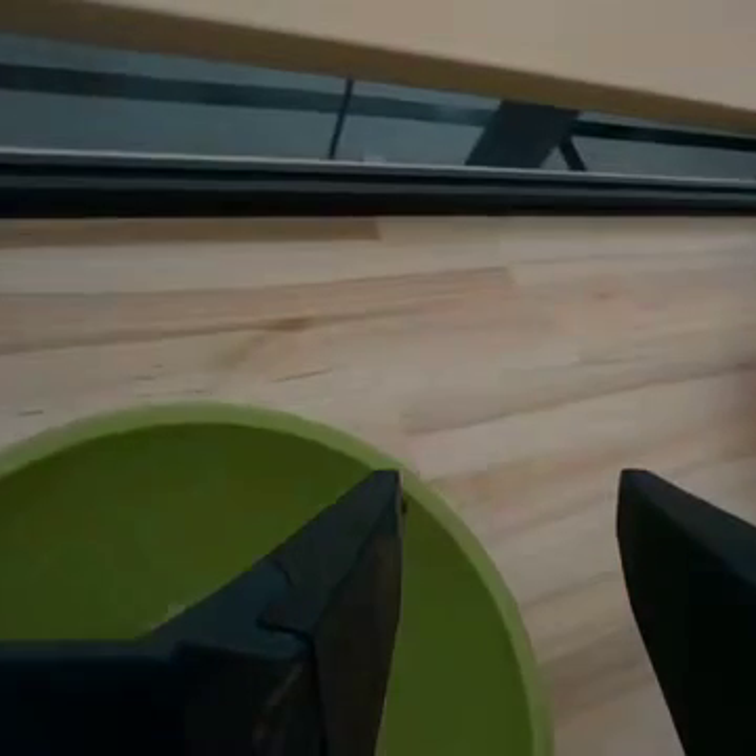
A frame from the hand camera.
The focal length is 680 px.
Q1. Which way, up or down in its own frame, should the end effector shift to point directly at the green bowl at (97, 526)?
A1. down

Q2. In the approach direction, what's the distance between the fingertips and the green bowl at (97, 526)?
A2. 8.1cm

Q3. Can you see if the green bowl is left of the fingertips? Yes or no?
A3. yes

